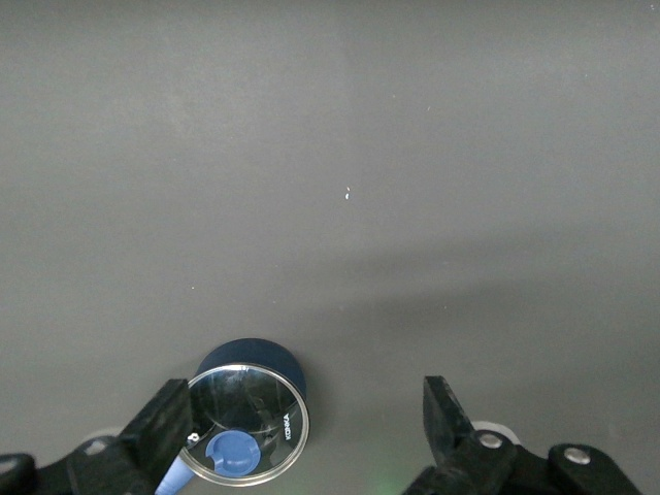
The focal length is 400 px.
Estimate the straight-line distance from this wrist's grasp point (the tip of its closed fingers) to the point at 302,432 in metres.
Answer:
0.394

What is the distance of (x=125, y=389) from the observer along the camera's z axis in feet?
1.835

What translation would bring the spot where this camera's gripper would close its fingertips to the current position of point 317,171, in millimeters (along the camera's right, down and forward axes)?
(-11, -165, 348)

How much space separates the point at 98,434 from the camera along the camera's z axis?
57.1 centimetres

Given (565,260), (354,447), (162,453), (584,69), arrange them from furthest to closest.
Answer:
(354,447) > (565,260) > (584,69) > (162,453)

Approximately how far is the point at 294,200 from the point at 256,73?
0.524 feet

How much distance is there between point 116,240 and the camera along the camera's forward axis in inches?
20.23

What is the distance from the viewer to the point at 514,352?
58.6 centimetres

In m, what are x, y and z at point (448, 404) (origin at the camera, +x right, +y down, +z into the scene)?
(0.036, 0.048, 0.125)

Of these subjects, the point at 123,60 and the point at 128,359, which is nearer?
the point at 123,60

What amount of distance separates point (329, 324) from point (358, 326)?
1.61 inches

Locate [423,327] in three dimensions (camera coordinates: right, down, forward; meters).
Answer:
(0.128, 0.108, 0.569)

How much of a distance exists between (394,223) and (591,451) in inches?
17.55

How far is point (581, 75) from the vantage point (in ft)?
1.656

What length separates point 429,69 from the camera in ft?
1.618

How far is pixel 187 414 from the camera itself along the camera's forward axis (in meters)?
0.151

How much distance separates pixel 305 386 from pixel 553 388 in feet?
1.234

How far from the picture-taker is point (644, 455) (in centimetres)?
63.9

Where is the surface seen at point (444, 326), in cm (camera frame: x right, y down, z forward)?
(15.9, 10.6, 57.0)

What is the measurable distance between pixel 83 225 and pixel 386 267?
0.398 m

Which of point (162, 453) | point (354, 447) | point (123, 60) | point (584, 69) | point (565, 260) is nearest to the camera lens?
point (162, 453)

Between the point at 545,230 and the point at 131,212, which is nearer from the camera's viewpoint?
the point at 131,212

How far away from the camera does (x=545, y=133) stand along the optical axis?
51.9 centimetres

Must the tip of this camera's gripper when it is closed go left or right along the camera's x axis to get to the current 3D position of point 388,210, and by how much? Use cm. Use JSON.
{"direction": "right", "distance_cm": 8.3}

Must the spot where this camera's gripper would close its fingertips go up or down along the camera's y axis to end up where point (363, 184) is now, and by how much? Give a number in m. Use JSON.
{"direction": "up", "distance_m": 0.150}

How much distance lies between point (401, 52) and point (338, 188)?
0.598 feet

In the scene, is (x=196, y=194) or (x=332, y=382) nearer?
(x=196, y=194)
